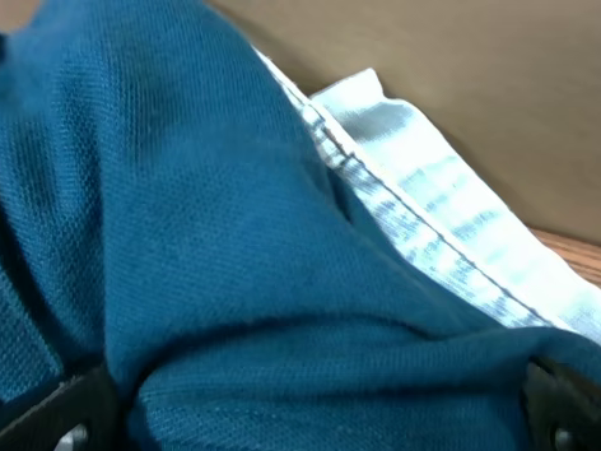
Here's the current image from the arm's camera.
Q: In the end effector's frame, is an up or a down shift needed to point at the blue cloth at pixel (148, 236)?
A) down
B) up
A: B
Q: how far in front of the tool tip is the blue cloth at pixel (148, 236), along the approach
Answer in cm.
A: 0.8 centimetres
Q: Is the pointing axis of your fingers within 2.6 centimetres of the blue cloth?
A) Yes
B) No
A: B
